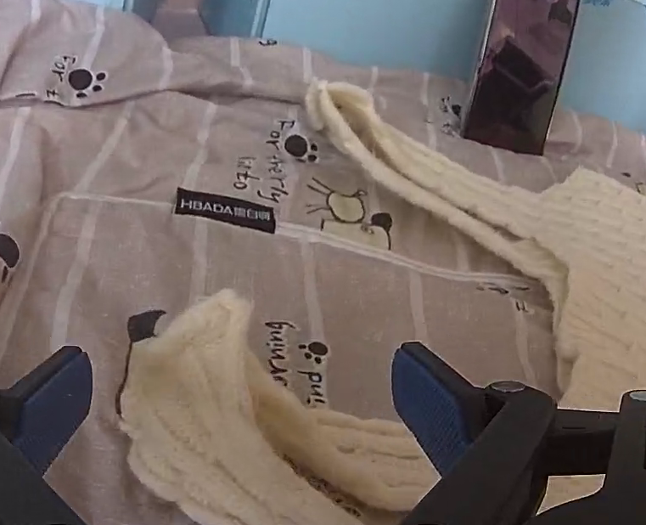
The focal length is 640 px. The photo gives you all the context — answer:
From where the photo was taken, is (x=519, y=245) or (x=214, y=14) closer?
(x=519, y=245)

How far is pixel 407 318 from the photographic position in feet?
0.853

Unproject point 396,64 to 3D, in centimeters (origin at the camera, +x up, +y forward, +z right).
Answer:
(13.4, 41.6, 5.2)

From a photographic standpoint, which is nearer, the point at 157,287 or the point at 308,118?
the point at 157,287

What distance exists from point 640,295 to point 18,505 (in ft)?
1.014

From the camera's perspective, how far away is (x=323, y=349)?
23.4 cm

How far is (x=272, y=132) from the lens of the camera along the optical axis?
34.0 centimetres

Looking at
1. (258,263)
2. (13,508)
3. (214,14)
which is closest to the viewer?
(13,508)

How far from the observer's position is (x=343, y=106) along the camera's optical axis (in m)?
0.348

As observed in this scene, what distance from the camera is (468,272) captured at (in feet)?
0.989

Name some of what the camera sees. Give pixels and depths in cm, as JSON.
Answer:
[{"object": "phone", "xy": [526, 38], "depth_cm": 40.1}]

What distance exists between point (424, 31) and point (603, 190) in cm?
16.0

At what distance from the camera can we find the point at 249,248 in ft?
0.870

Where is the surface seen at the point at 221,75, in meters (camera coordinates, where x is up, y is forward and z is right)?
(0.102, 0.332, -0.054)

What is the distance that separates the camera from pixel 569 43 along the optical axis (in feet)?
1.357

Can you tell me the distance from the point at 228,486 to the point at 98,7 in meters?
0.302

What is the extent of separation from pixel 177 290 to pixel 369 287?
82 millimetres

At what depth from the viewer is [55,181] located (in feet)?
0.843
